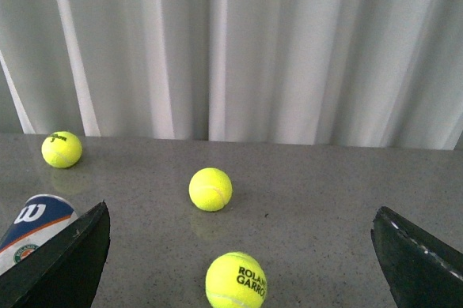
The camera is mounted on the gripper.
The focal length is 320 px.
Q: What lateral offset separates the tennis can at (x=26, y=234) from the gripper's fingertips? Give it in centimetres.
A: Roughly 21.7 cm left.
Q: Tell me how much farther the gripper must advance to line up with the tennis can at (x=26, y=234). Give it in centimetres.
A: The tennis can at (x=26, y=234) is 17.8 cm ahead.
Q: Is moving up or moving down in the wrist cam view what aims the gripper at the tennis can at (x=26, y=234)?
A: Move down in the image.
